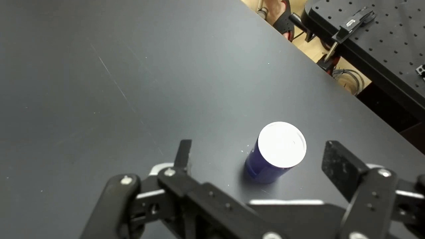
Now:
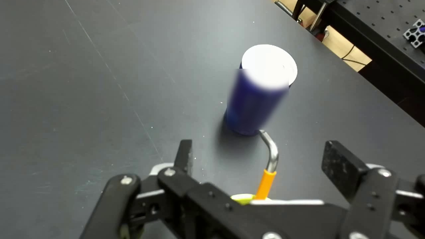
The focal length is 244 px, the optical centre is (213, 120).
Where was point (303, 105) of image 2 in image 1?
[317, 149]
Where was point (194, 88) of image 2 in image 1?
[217, 139]
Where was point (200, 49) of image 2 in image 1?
[220, 99]
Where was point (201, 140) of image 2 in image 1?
[226, 189]
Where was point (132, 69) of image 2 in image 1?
[163, 124]
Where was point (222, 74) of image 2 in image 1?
[241, 122]
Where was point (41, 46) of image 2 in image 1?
[86, 108]
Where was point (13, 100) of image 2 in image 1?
[71, 162]
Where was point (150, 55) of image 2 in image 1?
[177, 109]
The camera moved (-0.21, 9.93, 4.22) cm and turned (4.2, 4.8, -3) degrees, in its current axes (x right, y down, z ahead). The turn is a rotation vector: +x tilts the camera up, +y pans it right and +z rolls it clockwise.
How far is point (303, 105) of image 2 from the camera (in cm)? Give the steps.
In image 1: (317, 149)
Lens distortion: small
Corrected for the turn = (317, 149) rotated by (-4.2, -4.8, 3) degrees = (293, 171)
Disparity in y = 171 − 105 = 66 px
Pixels from centre = 171 − 120 = 51 px
Depth = (focal length × move down − pixels from centre × move ahead) ÷ disparity = (244 × 9.93 − 51 × 4.22) ÷ 66 = (2422.92 − 215.22) ÷ 66 = 2207.7 ÷ 66 = 33.4 cm
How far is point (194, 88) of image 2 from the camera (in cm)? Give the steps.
In image 1: (217, 139)
Lens distortion: small
Corrected for the turn = (217, 139) rotated by (-4.2, -4.8, 3) degrees = (195, 157)
Disparity in y = 157 − 88 = 69 px
Pixels from centre = 157 − 120 = 37 px
Depth = (focal length × move down − pixels from centre × move ahead) ÷ disparity = (244 × 9.93 − 37 × 4.22) ÷ 69 = (2422.92 − 156.14) ÷ 69 = 2266.78 ÷ 69 = 32.9 cm
